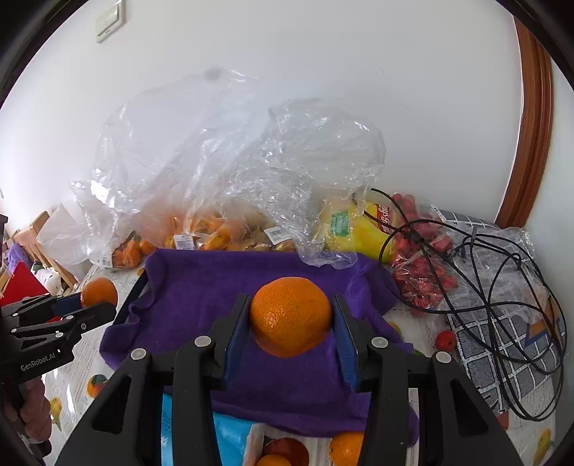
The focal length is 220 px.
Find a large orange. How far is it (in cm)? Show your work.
Position in the image: (290, 313)
Opposite edges: (251, 326), (330, 306)
Size in pixels = sqrt((330 - 251)^2 + (326 - 306)^2) = 81 px
Actual size: about 4.0 cm
Depth = focal length * actual size / size in pixels = 220 * 4.0 / 81 = 10.9 cm
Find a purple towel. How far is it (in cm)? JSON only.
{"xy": [301, 395], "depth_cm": 18.3}
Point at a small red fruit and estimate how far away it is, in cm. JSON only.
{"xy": [445, 342], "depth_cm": 18.5}
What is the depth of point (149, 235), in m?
0.330
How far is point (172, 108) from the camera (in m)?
0.189
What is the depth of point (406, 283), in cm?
24.3
